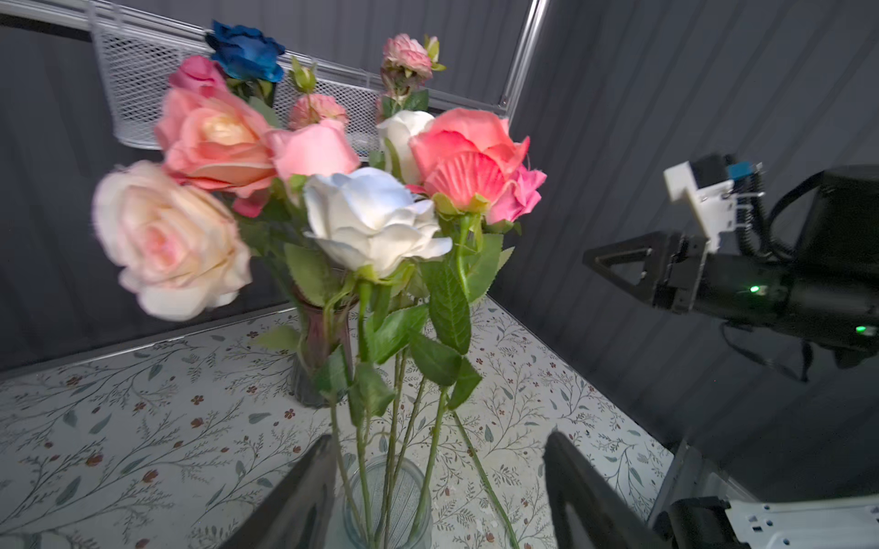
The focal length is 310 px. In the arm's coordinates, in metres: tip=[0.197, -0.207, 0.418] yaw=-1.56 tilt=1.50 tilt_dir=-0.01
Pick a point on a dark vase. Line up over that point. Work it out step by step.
Dark vase: at (309, 359)
Spot straight below the gripper: below the image
Error right in the image ≈ -0.070 m
Error up in the image ≈ 0.100 m
Image right, in the arm's axes = (cos(yaw), sin(yaw)) = (cos(-1.56), sin(-1.56)) = (0.011, -1.000)
Image up, in the arm's axes = (-sin(yaw), cos(yaw)) = (1.000, 0.011)
Move = error right × image right + error up × image up = -0.070 × (0.011, -1.000) + 0.100 × (1.000, 0.011) = (0.099, 0.071) m
Goal = tip + move = (0.197, -0.207) + (0.099, 0.071) = (0.296, -0.136) m
Distance to move = √(0.099² + 0.071²) = 0.122 m
Lined up already (within 0.02 m)? 0.122 ≥ 0.02, so no
